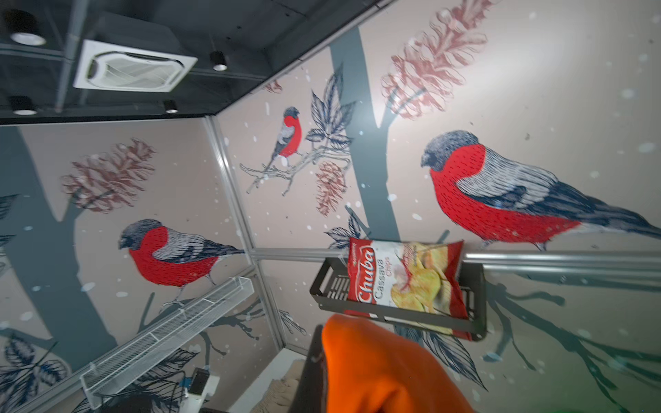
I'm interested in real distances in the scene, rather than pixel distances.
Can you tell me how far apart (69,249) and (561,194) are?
3.620ft

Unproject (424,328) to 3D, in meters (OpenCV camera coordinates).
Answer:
(0.193, 0.237, 0.469)

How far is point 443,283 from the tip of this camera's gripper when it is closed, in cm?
43.4

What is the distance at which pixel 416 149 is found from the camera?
54.4cm

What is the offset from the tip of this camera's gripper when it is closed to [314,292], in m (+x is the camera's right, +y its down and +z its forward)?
(-0.039, 0.180, 0.543)

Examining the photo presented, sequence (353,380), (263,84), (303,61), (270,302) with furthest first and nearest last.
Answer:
(270,302)
(263,84)
(303,61)
(353,380)

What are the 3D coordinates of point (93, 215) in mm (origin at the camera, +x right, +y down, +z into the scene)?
(-639, 33, 628)

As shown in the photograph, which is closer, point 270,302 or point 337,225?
point 337,225

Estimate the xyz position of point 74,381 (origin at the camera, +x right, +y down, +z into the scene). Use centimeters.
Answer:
(-60.2, 39.5, 54.8)

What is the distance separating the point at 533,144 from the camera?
0.428 meters

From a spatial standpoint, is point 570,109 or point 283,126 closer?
point 570,109

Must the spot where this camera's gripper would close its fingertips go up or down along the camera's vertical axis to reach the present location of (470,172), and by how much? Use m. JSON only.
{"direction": "up", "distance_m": 0.111}

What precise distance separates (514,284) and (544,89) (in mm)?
364

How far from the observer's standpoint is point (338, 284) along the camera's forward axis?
2.211 ft

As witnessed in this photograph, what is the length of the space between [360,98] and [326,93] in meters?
0.105

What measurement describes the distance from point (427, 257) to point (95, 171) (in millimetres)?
881

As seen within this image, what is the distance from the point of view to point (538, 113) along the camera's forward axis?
1.356 feet

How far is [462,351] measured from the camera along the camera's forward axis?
0.611 m

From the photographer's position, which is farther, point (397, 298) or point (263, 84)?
point (263, 84)

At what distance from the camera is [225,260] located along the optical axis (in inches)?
35.54

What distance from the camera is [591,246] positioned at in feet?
1.366

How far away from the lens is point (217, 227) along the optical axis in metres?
0.894

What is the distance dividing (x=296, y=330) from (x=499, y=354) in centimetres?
72.0

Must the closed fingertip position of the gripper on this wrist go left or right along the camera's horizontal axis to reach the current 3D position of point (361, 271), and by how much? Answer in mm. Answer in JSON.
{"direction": "right", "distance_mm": 81}

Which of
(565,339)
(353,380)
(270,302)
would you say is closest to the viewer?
(353,380)

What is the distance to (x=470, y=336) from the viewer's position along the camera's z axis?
0.420m

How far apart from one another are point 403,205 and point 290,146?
1.293 ft
